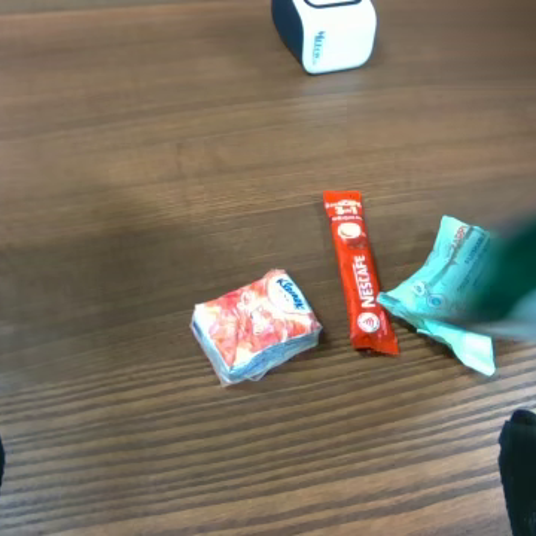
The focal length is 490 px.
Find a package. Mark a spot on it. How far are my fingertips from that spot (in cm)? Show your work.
Where the fingertips would meet: pixel (248, 440), depth: about 9.5 cm
Package: pixel (256, 326), depth: about 30.3 cm
Forward = object depth - fingertip depth = 30.3 - 9.5 = 20.8 cm
Right of the fingertips: about 0.3 cm
Down from the fingertips: about 0.2 cm
Distance = sqrt(forward^2 + right^2 + down^2) = sqrt(20.8^2 + 0.3^2 + 0.2^2) = 20.8 cm
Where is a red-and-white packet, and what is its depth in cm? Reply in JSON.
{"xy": [372, 334], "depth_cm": 32.2}
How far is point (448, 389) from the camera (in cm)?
31.8
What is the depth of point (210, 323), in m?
0.305
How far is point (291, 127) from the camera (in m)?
0.476
